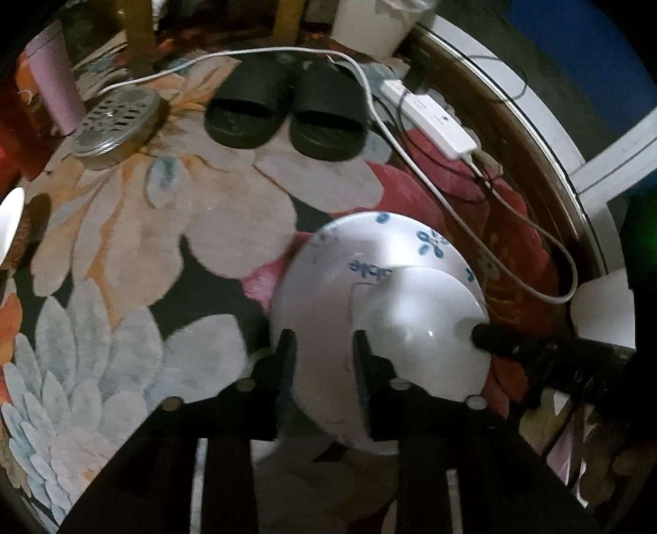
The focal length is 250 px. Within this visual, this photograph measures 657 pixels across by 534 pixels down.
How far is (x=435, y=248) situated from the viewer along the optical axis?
214mm

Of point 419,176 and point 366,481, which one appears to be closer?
point 366,481

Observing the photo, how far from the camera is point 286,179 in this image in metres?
0.251

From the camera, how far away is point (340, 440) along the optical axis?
0.131 m

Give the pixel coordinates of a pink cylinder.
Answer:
(57, 90)

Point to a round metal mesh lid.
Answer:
(119, 123)

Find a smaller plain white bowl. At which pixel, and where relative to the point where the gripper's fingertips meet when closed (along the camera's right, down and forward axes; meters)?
(419, 312), offset (0.069, -0.005, 0.048)

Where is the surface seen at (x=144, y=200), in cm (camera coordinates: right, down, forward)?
(-19.0, -7.6, 20.4)

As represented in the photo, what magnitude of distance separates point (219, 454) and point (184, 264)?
189 millimetres

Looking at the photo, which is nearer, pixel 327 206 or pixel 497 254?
pixel 327 206

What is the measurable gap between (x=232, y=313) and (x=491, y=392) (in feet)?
1.003

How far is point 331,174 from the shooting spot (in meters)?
0.267

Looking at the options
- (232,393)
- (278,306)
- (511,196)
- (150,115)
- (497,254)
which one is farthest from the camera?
(511,196)

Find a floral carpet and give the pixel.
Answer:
(172, 230)

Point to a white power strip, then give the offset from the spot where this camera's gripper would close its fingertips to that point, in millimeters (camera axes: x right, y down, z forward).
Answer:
(430, 115), offset (168, -290, 195)

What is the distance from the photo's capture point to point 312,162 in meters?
0.266

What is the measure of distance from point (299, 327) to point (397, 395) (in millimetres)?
98

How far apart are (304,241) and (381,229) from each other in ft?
0.239

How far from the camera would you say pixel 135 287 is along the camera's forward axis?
18.1 centimetres

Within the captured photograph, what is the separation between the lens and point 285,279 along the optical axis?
0.511 feet

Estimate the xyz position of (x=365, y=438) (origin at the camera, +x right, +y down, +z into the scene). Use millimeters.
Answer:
(26, 111, 143)

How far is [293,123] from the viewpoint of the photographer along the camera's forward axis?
249mm
